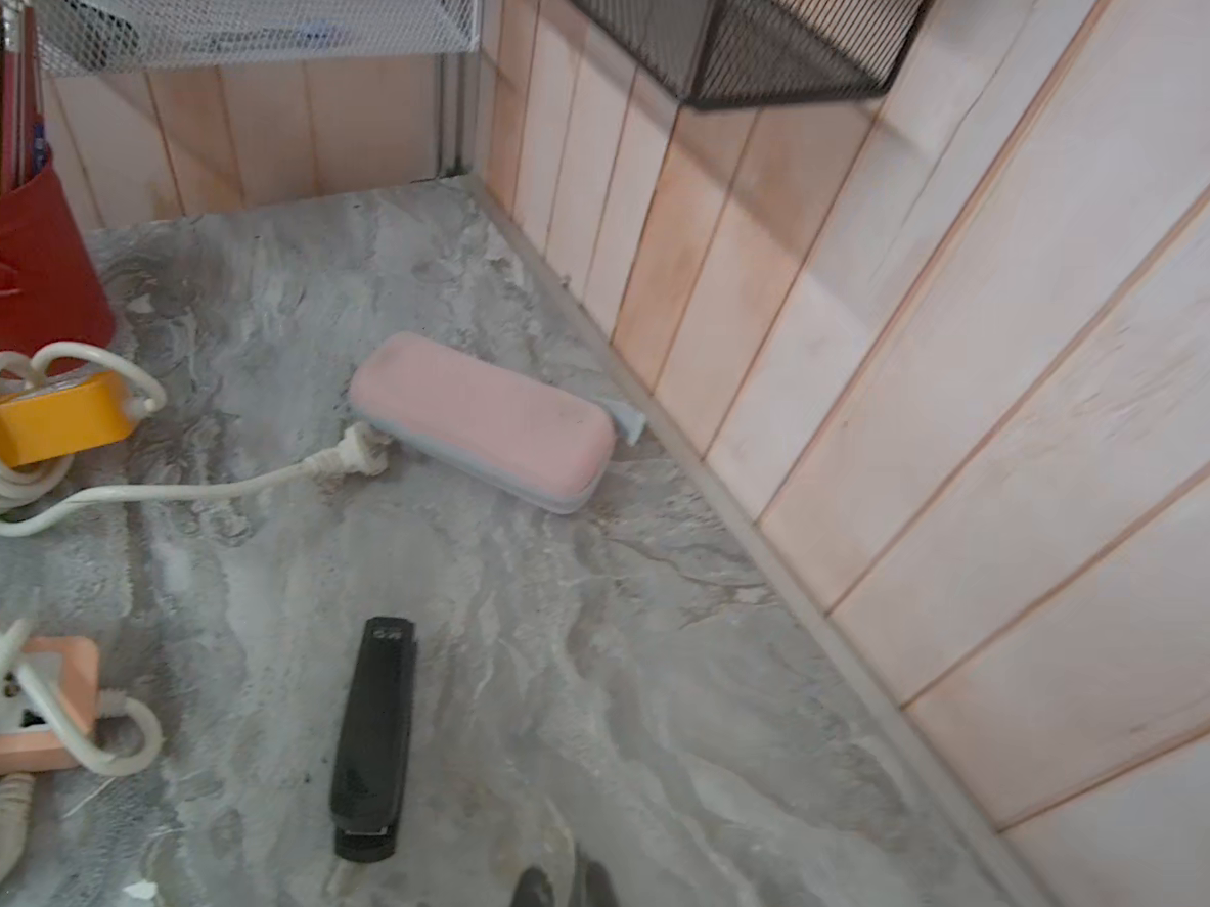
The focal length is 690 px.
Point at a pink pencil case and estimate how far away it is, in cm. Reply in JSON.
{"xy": [474, 414], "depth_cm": 44.4}
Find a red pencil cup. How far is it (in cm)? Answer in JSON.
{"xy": [3, 265], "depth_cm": 39.2}
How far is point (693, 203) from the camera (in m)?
0.47
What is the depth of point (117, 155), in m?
0.58
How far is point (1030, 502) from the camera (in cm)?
33.7
